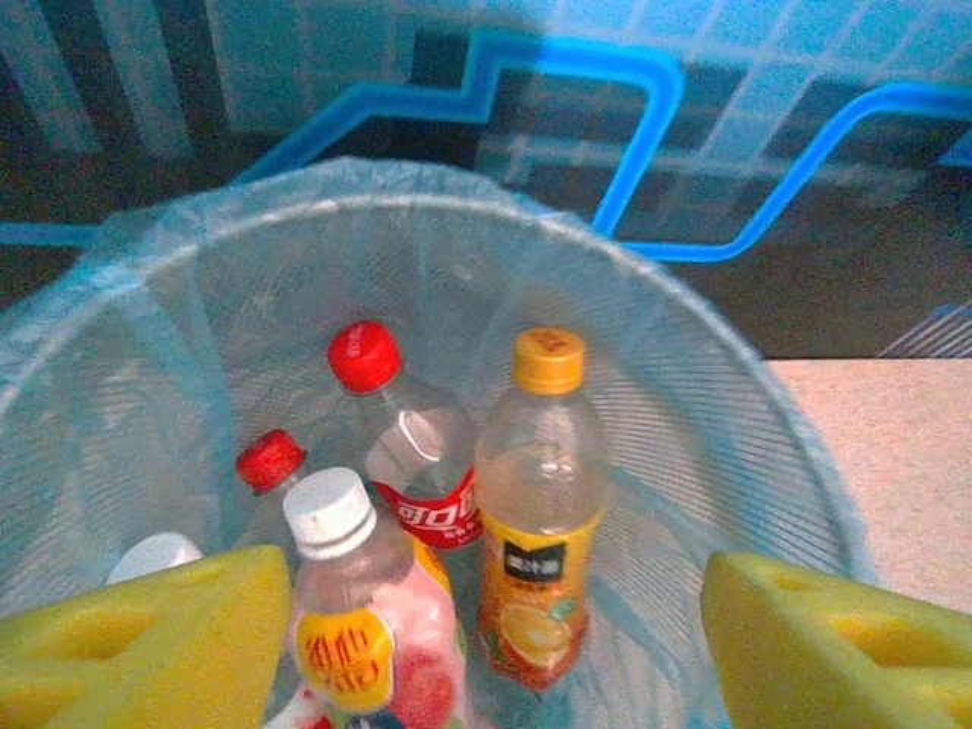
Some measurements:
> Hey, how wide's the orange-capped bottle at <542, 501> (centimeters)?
5.9 centimeters.
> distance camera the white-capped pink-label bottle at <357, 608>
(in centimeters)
21.2 centimeters.
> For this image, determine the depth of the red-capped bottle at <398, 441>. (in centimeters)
29.1 centimeters.
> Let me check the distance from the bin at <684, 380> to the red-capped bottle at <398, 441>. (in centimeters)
13.8 centimeters.
